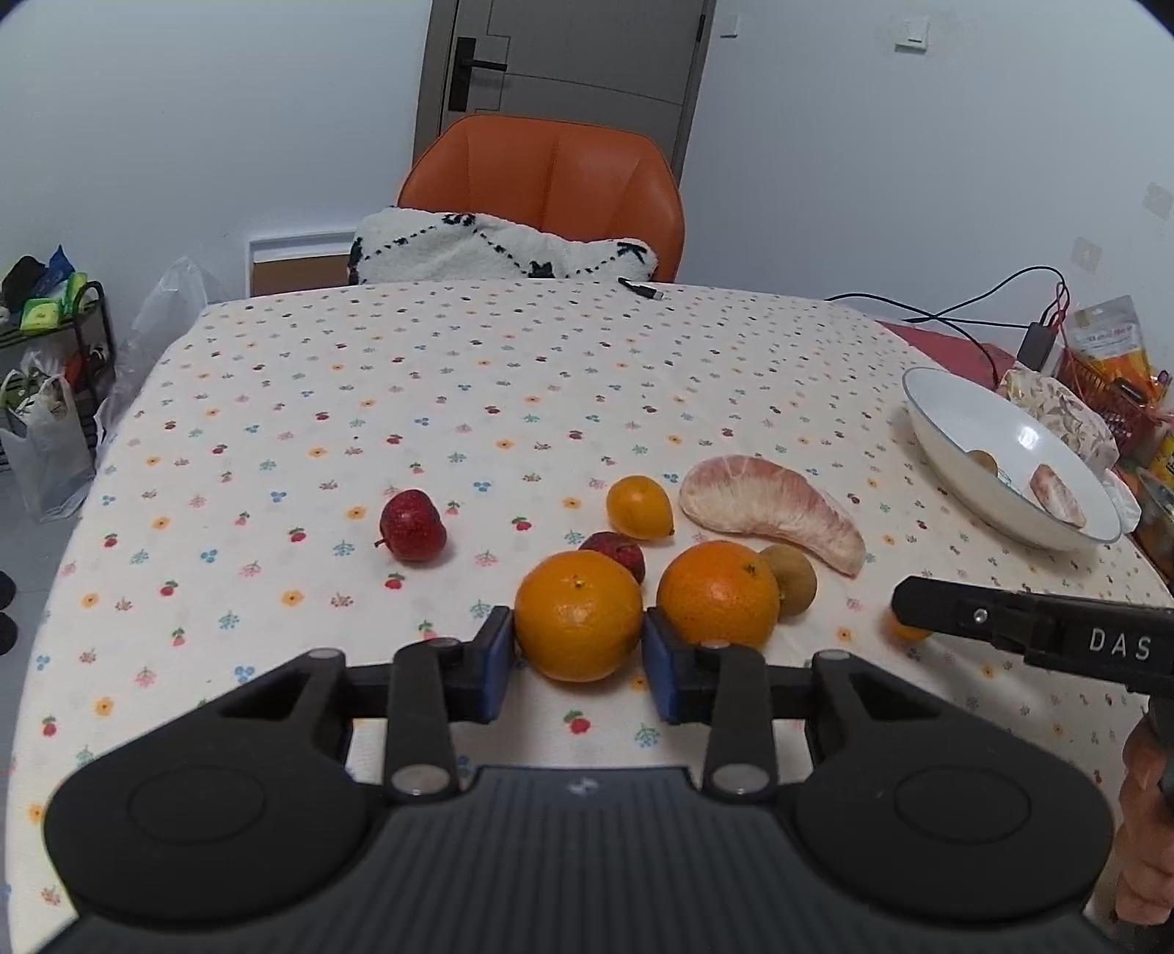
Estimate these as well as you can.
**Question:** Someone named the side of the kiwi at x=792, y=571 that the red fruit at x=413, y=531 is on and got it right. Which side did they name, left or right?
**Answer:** left

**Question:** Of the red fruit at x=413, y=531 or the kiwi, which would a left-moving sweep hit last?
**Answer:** the red fruit

